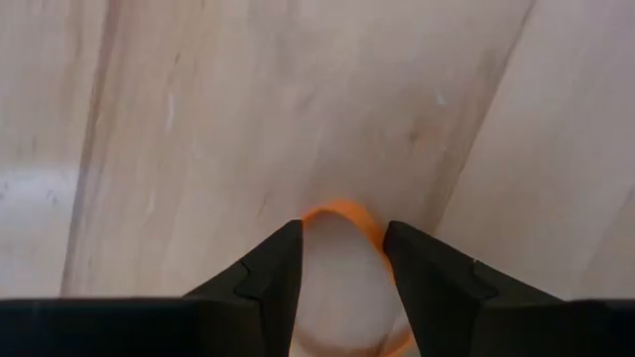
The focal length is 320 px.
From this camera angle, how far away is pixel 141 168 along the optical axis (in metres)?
0.115

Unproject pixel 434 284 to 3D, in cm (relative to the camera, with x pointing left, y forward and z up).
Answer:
(-2.6, 7.4, -2.4)

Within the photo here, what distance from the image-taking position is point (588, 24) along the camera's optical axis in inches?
3.16

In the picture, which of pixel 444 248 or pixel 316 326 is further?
pixel 316 326

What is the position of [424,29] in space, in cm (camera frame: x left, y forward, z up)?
(-2.9, 8.8, 4.2)

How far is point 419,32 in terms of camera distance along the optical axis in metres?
0.088

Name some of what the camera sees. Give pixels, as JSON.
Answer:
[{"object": "orange rubber band", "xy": [343, 212]}]

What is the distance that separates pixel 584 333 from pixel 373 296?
0.072m

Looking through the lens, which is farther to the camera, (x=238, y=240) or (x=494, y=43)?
(x=238, y=240)

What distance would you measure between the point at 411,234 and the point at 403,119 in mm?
33

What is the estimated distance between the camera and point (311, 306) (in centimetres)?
11.1

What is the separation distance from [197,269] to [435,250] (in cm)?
8.4

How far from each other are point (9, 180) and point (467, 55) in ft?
0.575

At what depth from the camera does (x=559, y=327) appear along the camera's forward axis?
0.041 meters

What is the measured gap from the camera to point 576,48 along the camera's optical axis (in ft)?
0.267

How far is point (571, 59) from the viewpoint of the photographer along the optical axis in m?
0.082

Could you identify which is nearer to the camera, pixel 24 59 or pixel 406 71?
pixel 406 71

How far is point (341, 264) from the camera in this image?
10.6cm
